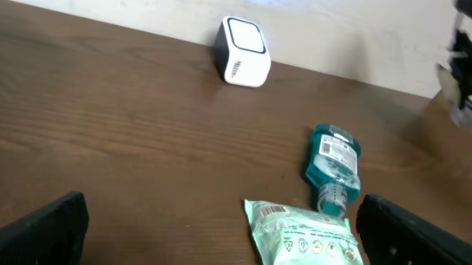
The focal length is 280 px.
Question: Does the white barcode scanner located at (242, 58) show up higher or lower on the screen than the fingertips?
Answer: Higher

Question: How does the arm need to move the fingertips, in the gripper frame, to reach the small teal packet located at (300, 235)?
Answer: Right: 7.5cm; down: 14.9cm; forward: 11.3cm

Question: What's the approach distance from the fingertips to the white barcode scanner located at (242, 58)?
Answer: Approximately 40.8cm

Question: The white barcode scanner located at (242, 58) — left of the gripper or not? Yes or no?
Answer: No

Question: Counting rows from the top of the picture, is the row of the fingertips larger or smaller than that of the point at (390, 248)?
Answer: Smaller

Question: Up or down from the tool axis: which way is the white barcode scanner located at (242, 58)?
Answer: Down

